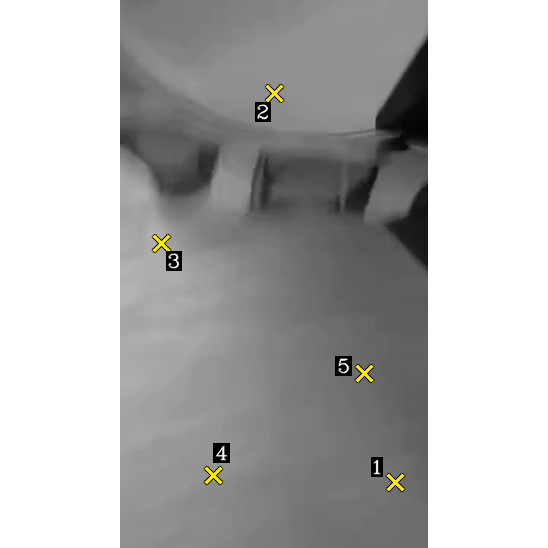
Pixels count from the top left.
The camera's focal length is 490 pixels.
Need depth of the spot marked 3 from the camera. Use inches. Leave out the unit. 5.3
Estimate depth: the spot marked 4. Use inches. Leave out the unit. 5.2
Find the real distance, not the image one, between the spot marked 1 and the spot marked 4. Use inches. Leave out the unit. 1.8
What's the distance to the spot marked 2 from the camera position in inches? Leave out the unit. 4.7
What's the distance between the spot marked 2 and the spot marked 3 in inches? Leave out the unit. 2.0
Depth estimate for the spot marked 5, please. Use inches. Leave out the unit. 5.1
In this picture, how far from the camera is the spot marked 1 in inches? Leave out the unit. 5.1
